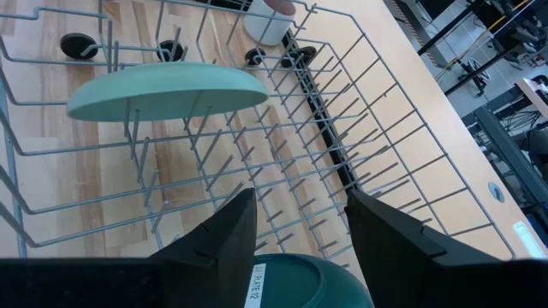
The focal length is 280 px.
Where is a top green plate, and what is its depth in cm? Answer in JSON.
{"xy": [163, 86], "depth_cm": 20.7}
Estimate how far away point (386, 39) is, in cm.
107.9
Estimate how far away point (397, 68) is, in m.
1.001
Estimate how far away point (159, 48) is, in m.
0.449
